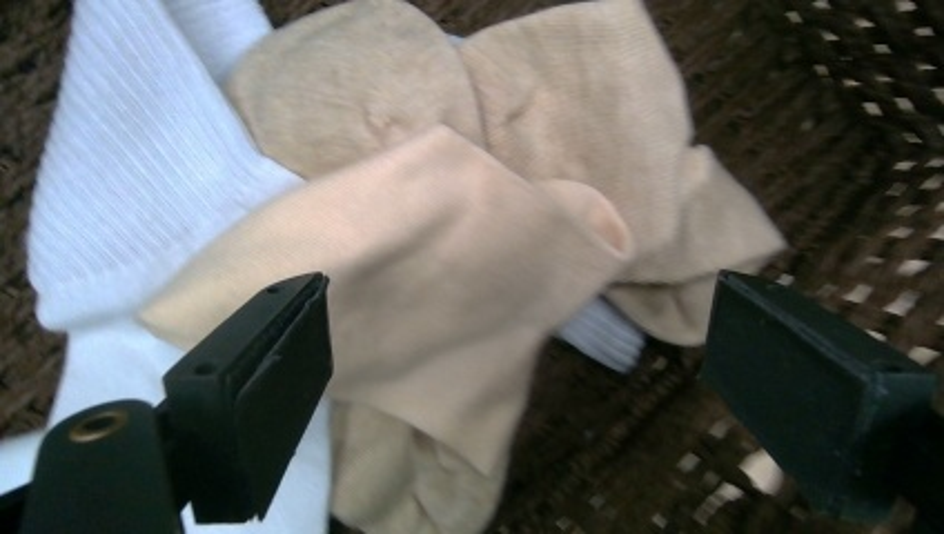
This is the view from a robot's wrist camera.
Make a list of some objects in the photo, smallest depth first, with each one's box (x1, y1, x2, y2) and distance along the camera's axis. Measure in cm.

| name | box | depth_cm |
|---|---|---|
| white ribbed sock | [29, 0, 330, 532] | 12.4 |
| white ribbed sock | [554, 298, 646, 374] | 15.8 |
| brown woven basket | [0, 0, 944, 534] | 17.9 |

